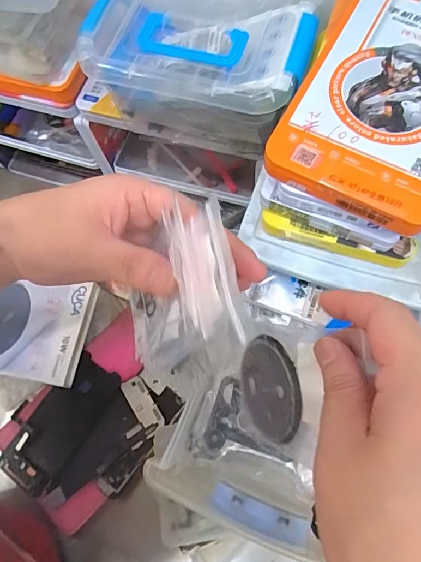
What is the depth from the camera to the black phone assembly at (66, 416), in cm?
46.8
